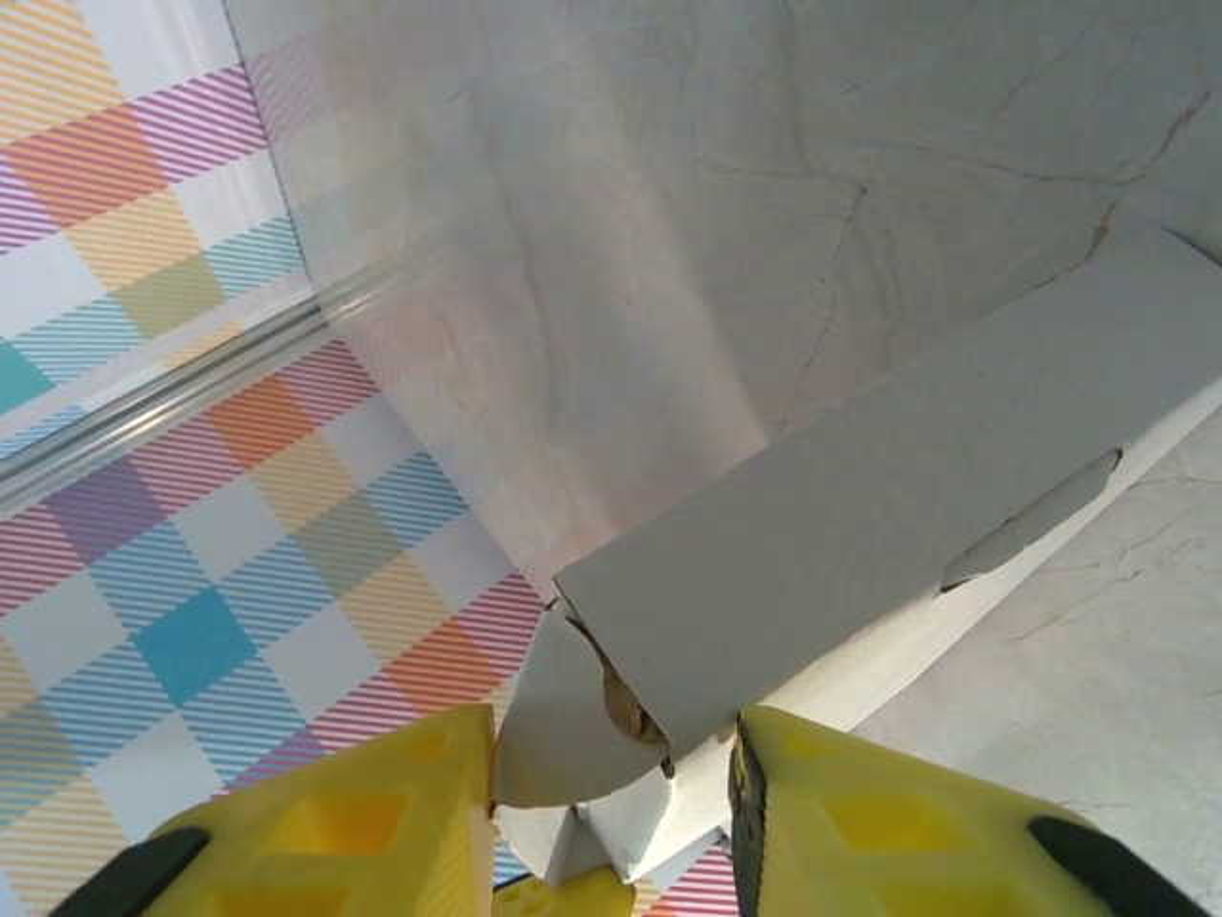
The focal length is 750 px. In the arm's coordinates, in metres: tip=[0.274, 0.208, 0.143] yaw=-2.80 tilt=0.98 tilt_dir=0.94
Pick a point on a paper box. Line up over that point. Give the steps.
Paper box: at (804, 583)
Spot straight below the gripper: (614, 744)
Error right in the image ≈ 0.001 m
Error up in the image ≈ 0.006 m
Image right, in the arm's axes = (cos(yaw), sin(yaw)) = (cos(-2.80), sin(-2.80)) = (-0.942, -0.335)
Image up, in the arm's axes = (-sin(yaw), cos(yaw)) = (0.335, -0.942)
Move = error right × image right + error up × image up = 0.001 × (-0.942, -0.335) + 0.006 × (0.335, -0.942) = (0.001, -0.006) m
New position = tip + move = (0.274, 0.208) + (0.001, -0.006) = (0.275, 0.202) m
Length of the move = √(0.001² + (-0.006)²) = 0.006 m
Lined up before moving (within 0.02 m)? 0.006 < 0.02, so yes
